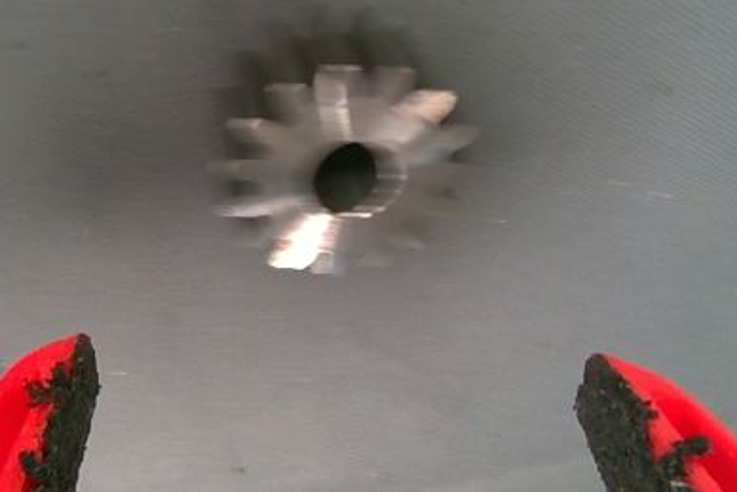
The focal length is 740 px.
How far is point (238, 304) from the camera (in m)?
0.17
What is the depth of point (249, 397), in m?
0.19
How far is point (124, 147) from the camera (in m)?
0.14
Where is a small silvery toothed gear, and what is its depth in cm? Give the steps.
Pixel: (344, 170)
Edges: (258, 236), (417, 78)
Size in the image = √((417 − 258)² + (236 − 78)²) = 224 px
Actual size ≈ 4.5 cm
Depth = focal length × actual size / size in the image = 740 × 4.5 / 224 = 14.9 cm
